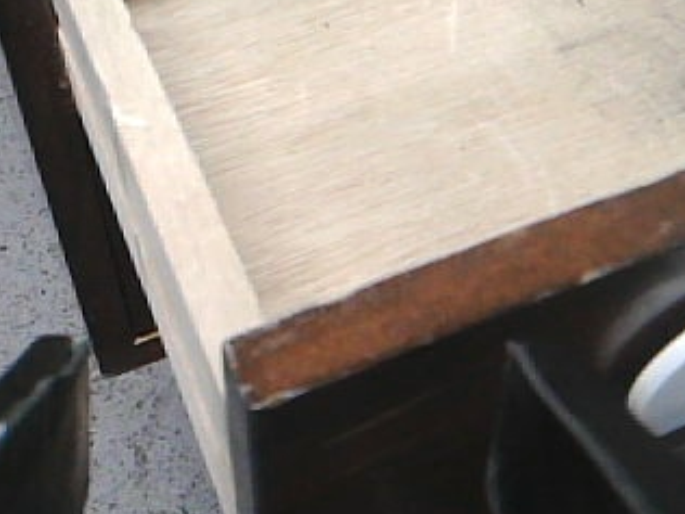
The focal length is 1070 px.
the spot at (165, 152) compared to the spot at (662, 189), nearer:
spot at (662, 189)
the spot at (391, 24) distance from the spot at (165, 152) (millimeters):
117
d(the spot at (287, 263), the spot at (430, 139)) (millimeters):
44
depth of the spot at (430, 139) (millimeters):
230
the spot at (391, 24) depth value (millimeters):
247
the spot at (415, 159) depth estimate (millimeters):
227
distance from camera to the spot at (287, 263) (millimeters):
211
the spot at (378, 135) camera distance (millimeters):
229
